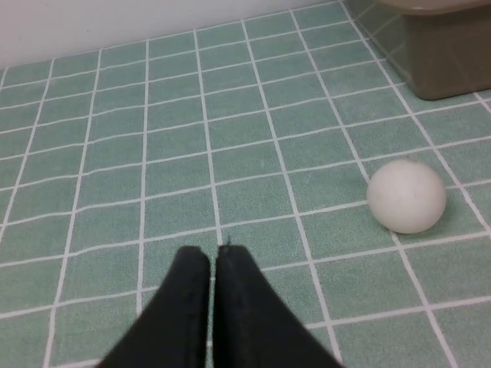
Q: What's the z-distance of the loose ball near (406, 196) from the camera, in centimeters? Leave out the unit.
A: 30.3
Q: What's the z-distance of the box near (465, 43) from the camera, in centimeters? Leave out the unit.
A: 36.8
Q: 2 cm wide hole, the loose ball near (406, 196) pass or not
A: no
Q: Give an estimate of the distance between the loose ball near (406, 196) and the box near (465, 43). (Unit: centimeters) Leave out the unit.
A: 12.6
